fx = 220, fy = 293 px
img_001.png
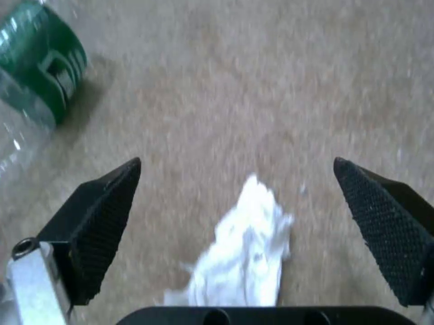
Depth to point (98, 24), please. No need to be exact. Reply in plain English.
Its depth is about 0.28 meters.

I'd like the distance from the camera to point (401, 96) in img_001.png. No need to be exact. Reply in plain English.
0.22 meters from the camera.

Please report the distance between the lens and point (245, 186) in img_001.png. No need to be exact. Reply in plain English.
Roughly 0.18 meters.

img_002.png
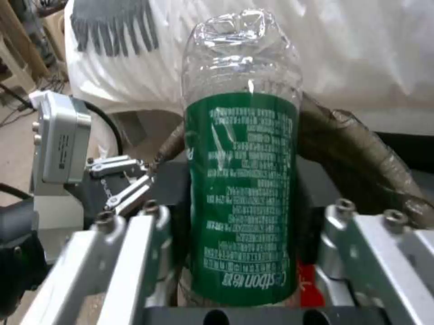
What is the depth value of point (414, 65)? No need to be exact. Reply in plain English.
That's 0.32 meters.

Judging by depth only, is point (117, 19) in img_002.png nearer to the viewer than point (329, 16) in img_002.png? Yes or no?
No.

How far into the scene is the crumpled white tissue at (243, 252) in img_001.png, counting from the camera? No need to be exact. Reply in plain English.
0.15 meters.

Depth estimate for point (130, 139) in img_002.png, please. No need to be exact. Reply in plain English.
About 1.05 meters from the camera.

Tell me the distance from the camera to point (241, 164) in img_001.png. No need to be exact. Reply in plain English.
Close to 0.19 meters.

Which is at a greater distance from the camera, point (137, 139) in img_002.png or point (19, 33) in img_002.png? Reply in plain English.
Point (19, 33) in img_002.png, by depth.

